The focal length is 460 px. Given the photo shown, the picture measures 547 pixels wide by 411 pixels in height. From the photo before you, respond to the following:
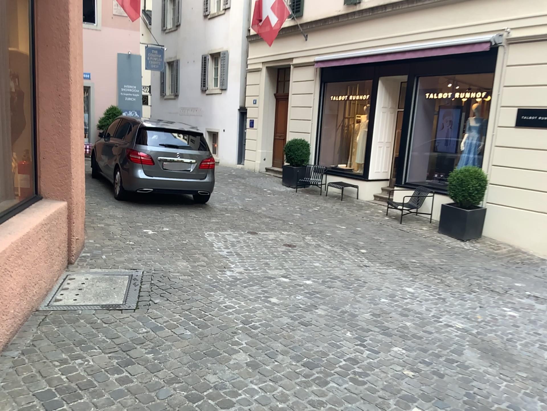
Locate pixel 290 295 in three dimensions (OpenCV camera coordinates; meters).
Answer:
(0.20, 0.85, 4.34)

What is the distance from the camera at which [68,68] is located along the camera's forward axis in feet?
14.0

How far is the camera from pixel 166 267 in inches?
186

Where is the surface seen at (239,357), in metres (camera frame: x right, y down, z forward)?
(-0.19, 0.98, 2.96)

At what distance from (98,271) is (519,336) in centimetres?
396

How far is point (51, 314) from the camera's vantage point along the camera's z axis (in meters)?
3.38

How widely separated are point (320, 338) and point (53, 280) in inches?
92.0

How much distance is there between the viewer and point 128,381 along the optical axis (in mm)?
2576

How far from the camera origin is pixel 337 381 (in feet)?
9.27

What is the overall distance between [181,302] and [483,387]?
7.64ft

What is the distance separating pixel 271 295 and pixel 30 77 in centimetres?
302

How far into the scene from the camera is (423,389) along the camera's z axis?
2861 mm

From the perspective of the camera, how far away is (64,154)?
4.42m

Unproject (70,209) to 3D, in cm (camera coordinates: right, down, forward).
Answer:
(-199, 4, 457)

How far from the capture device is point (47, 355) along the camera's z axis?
2764 millimetres

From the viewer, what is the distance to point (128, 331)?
10.5ft

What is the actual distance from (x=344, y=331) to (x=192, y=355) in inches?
50.7
